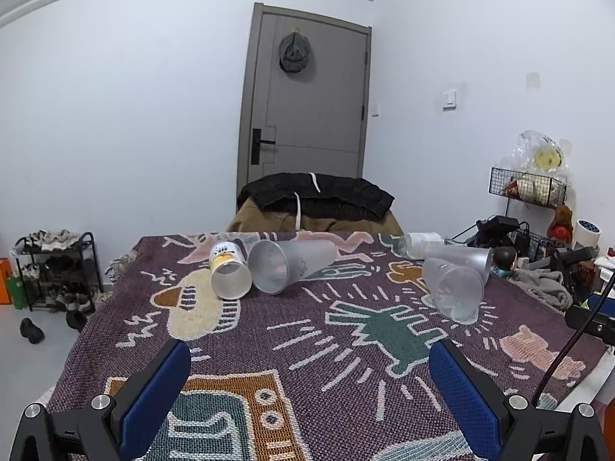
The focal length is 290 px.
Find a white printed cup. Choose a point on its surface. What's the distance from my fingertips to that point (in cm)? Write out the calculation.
Where the fingertips would meet: at (307, 331), depth ≈ 13.1 cm
White printed cup: at (229, 271), depth ≈ 41.3 cm
Ahead = object depth - fingertip depth = 41.3 - 13.1 = 28.2 cm
Right of the fingertips ≈ -11.6 cm
Down from the fingertips ≈ -1.3 cm
Total distance = √(ahead² + right² + down²) = √(28.2² + (-11.6)² + (-1.3)²) = 30.5 cm
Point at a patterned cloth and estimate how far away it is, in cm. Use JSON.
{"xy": [306, 352], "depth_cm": 32.3}
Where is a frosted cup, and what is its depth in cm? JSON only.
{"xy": [292, 265], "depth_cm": 44.0}
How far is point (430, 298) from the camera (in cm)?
47.6
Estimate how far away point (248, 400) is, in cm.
24.2
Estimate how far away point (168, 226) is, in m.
1.714
